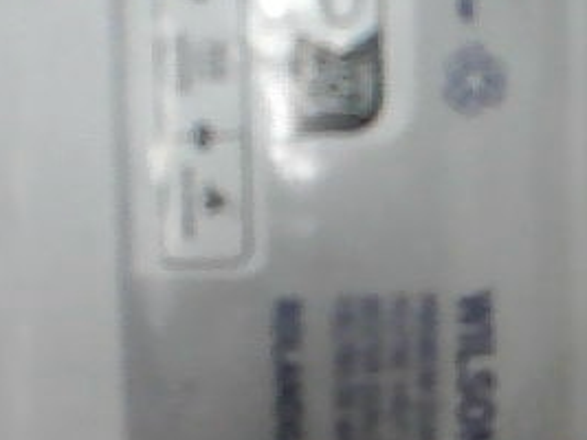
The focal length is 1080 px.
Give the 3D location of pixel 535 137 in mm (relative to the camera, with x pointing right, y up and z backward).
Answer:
(17, 6, -75)

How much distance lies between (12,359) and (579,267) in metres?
0.04

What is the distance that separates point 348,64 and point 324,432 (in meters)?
0.03

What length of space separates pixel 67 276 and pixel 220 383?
13 mm

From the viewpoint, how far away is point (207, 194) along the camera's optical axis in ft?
0.24

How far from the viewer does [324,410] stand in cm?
7.3

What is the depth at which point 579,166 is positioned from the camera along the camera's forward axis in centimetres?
7.6

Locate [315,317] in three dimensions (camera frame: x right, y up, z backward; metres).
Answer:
(0.001, -0.007, -0.073)

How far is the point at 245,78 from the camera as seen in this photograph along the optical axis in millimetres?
73

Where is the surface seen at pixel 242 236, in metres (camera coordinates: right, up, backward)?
(-0.003, -0.001, -0.073)

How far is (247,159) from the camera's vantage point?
0.07 m

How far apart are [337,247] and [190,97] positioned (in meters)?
0.01

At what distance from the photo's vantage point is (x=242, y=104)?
73 millimetres

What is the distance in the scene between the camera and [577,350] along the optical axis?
76 millimetres

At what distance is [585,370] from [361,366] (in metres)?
0.02

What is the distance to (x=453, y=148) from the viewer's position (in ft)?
0.24

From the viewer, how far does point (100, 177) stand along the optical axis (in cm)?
7.4
